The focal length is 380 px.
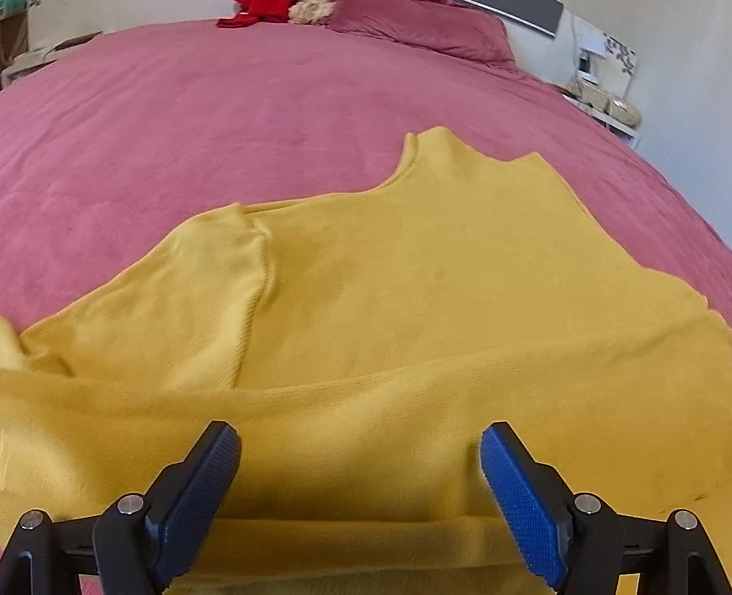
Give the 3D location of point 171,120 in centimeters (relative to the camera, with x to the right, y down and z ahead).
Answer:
(-18.2, -17.0, 29.7)

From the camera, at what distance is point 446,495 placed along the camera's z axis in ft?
0.37

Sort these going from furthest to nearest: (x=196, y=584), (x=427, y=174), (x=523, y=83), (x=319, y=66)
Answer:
(x=523, y=83) → (x=319, y=66) → (x=427, y=174) → (x=196, y=584)

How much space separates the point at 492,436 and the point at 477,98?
0.60 m

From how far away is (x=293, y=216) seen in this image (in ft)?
0.62

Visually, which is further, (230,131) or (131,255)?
(230,131)

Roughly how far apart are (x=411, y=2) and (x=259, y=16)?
1.731 ft

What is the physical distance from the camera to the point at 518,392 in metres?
0.14

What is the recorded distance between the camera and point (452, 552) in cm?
9.5

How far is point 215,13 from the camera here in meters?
1.06

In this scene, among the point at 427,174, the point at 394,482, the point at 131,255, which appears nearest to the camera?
the point at 394,482

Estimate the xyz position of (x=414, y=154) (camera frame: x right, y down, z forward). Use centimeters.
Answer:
(3.7, -11.0, 27.7)

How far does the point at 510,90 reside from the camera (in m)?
0.72

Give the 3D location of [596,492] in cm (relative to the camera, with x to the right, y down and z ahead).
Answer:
(9.5, 7.8, 12.0)

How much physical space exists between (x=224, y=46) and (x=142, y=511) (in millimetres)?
793

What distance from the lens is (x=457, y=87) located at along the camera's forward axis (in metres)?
0.58

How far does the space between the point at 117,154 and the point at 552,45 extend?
168.4 cm

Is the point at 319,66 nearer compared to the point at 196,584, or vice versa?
the point at 196,584

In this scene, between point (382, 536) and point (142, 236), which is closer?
point (382, 536)

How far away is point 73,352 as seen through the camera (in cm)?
12.0

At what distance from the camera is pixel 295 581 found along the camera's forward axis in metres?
0.09

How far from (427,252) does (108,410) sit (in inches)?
6.41

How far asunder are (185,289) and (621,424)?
0.21 m
